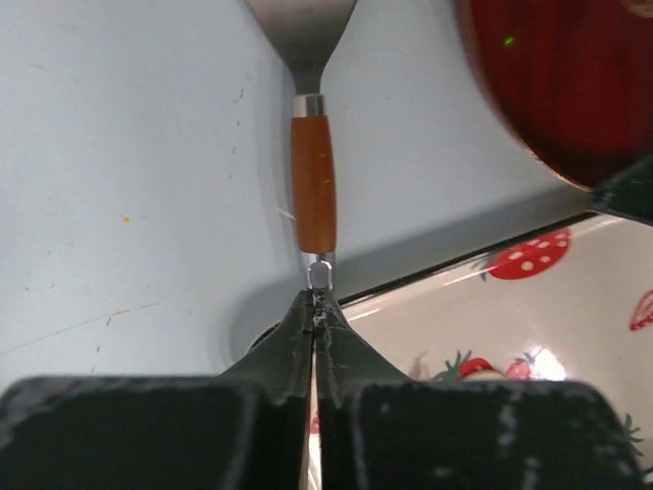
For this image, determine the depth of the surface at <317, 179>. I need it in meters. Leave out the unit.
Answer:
0.25
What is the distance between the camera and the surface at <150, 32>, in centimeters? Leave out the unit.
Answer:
23
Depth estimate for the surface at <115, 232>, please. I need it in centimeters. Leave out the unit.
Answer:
25
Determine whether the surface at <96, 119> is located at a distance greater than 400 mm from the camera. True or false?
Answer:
false
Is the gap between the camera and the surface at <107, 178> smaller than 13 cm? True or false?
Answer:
false
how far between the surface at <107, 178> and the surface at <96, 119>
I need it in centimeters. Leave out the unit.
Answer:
3
